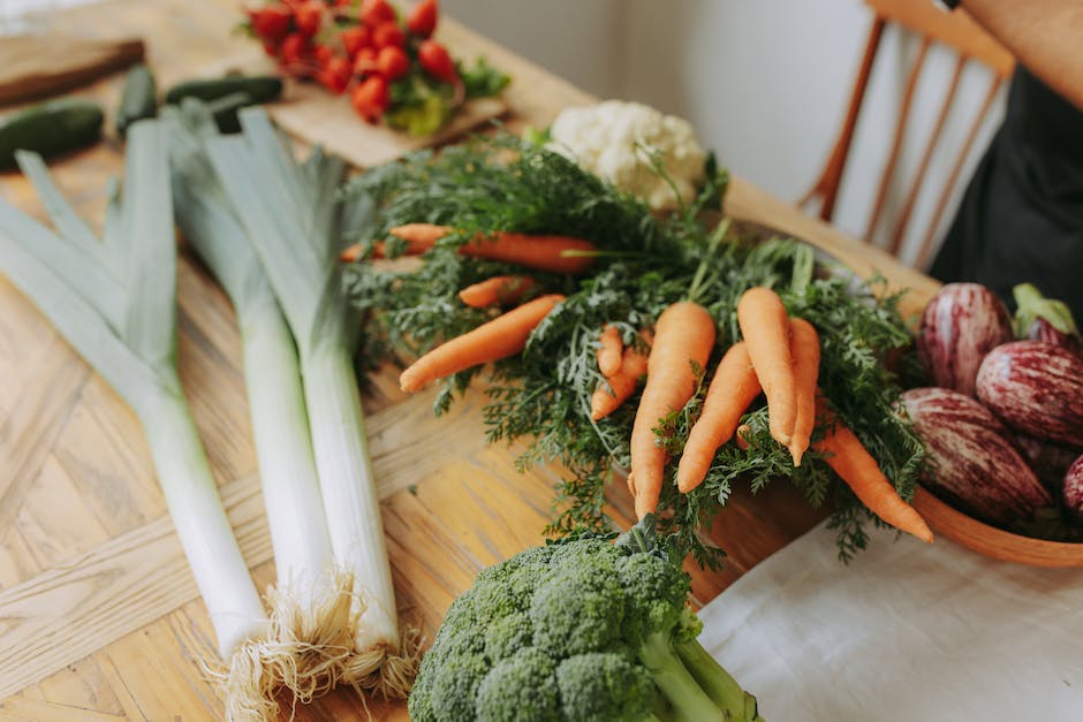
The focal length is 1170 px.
Q1. Width of the leek seen at <328, 374> please. Tell me briefly.
A1. The physical width of the leek seen at <328, 374> comes out to 42 millimeters.

Q2. I'm curious how wide the striped eggplant seen at <974, 458> is. Tell me briefly.
A2. The breadth of the striped eggplant seen at <974, 458> is about 65 millimeters.

Q3. width check, the pile of vegetable seen at <644, 301> vs 710 millimeters: is it wider
A3. No

Q4. Please report the distance between the lens and the cucumber seen at <227, 88>. Tell me briefly.
A4. The depth of the cucumber seen at <227, 88> is 1282 millimeters.

